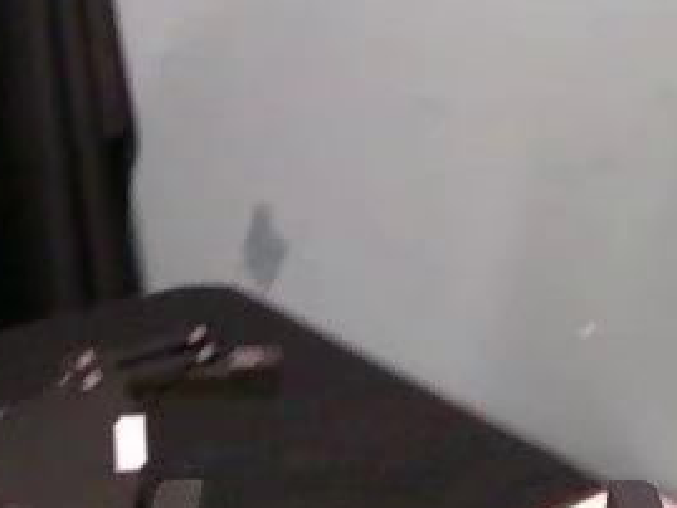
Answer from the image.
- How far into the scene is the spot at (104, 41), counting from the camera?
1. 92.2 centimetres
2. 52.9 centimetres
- 1
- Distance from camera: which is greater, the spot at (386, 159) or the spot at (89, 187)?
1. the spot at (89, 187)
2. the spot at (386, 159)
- 1
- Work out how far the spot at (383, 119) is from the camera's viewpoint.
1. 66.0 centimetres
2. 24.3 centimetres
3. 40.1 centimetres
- 1
